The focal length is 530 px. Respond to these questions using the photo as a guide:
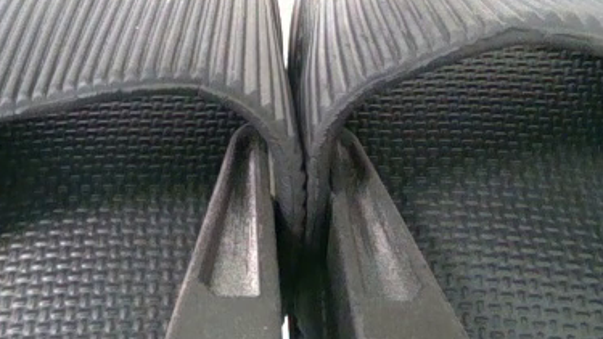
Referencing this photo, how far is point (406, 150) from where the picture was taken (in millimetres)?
120

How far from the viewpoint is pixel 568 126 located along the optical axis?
12.3cm

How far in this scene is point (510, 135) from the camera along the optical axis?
0.123 m

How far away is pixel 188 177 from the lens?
11.5cm

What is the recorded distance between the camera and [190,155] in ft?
0.394

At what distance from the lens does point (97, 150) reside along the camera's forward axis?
0.118 m

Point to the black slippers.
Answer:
(66,21)
